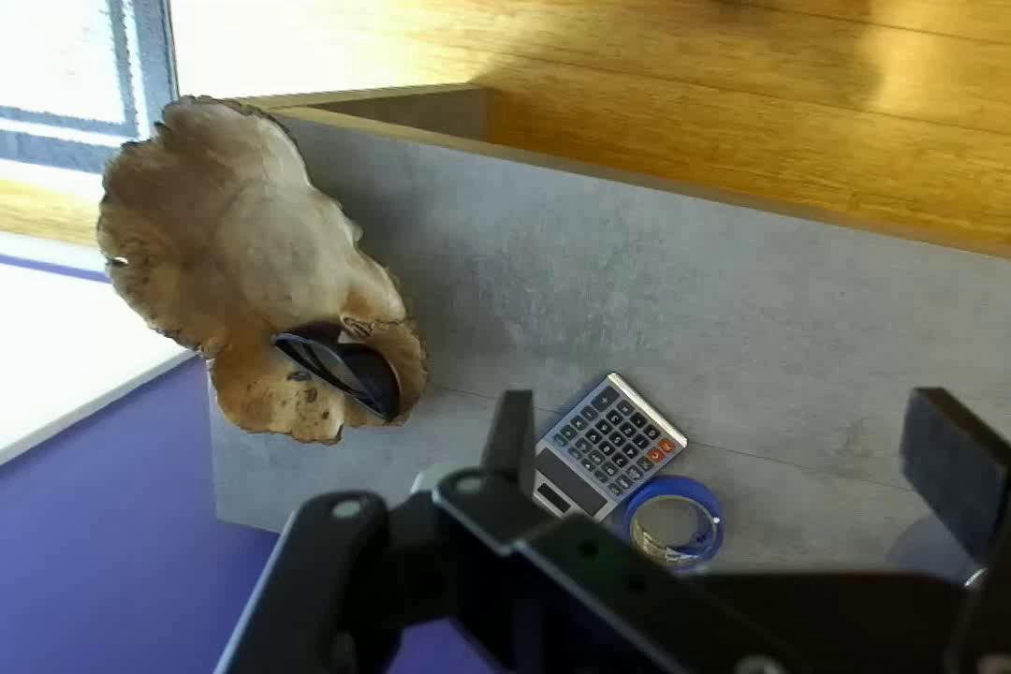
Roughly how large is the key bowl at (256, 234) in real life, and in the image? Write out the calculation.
Actual size ≈ 29.3 cm
Edges: (149, 138), (359, 427)
Size in pixels = √((359 - 149)² + (427 - 138)²) = 357 px
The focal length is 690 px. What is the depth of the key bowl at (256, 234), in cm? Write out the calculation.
Depth = focal length × actual size / size in pixels = 690 × 29.3 / 357 = 56.6 cm
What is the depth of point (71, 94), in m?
1.443
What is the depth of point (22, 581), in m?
0.637
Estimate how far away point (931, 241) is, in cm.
54.3
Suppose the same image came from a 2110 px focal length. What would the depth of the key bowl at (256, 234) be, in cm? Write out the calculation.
Depth = focal length × actual size / size in pixels = 2110 × 29.3 / 357 = 173.2 cm
